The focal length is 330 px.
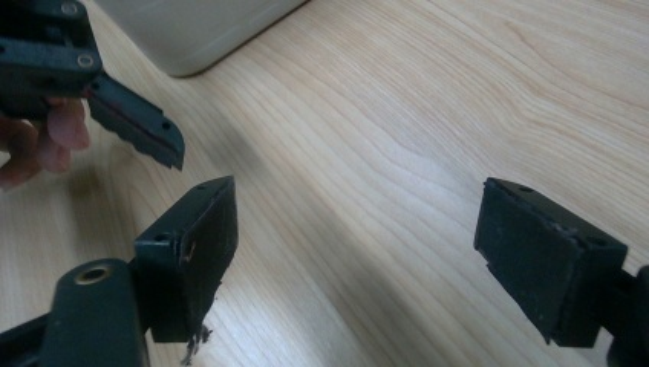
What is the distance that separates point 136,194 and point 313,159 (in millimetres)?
103

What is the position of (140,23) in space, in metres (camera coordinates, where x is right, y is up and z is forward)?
(-0.104, 0.090, 0.186)

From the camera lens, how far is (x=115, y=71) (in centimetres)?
25.1

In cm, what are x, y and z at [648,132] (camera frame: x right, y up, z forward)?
(13.7, 2.1, 14.0)

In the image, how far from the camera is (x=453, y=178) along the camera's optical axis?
0.149 meters

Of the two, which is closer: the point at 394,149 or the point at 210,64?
the point at 394,149

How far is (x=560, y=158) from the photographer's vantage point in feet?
0.468

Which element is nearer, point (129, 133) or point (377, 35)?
point (129, 133)

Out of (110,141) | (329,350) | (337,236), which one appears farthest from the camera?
(110,141)

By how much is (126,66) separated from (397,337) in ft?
0.859

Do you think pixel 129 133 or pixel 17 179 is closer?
pixel 129 133

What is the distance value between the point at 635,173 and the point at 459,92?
0.080m

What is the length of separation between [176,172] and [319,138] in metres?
0.083

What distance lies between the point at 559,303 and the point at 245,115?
17.4 centimetres

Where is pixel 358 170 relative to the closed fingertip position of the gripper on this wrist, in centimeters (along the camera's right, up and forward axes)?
(0.8, 1.3, 5.0)

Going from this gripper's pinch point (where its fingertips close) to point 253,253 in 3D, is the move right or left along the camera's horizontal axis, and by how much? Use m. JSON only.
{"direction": "left", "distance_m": 0.041}

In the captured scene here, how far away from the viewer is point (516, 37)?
0.181 metres

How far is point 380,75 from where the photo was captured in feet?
0.621

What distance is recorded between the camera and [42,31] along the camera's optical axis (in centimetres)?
12.3

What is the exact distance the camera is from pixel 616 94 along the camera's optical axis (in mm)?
151

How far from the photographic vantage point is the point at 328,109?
18.6cm

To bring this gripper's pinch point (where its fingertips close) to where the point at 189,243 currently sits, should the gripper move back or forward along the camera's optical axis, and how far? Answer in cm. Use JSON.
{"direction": "back", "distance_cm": 5.6}

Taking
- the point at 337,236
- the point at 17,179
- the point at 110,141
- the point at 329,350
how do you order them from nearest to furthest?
the point at 329,350 → the point at 337,236 → the point at 17,179 → the point at 110,141

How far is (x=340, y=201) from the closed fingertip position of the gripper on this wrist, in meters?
0.044

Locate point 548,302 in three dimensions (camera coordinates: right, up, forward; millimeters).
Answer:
(48, -25, 71)

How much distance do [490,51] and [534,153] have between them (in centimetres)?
6.8

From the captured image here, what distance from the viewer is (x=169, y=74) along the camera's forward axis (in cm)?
22.5
